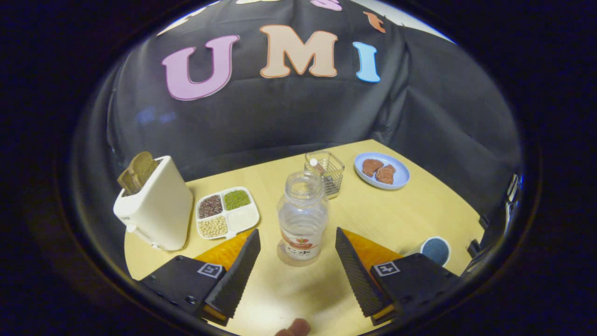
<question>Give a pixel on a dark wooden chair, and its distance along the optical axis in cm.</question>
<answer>I can't answer that: there isn't a dark wooden chair in the photo.</answer>
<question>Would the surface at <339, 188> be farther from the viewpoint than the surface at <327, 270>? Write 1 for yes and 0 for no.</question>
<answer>1</answer>
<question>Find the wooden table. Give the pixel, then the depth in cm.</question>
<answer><401, 214>, 32 centimetres</answer>
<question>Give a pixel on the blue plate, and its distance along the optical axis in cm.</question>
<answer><381, 171>, 45 centimetres</answer>
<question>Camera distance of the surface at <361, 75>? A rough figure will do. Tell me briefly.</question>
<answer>Somewhere near 56 centimetres.</answer>
